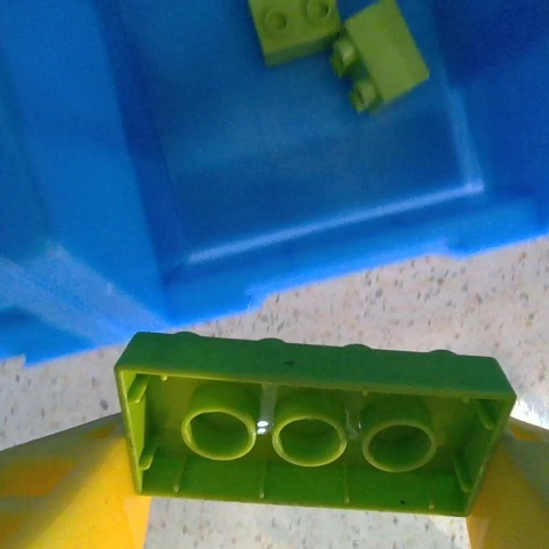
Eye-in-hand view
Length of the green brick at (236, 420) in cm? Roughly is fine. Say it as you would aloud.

Six centimetres.

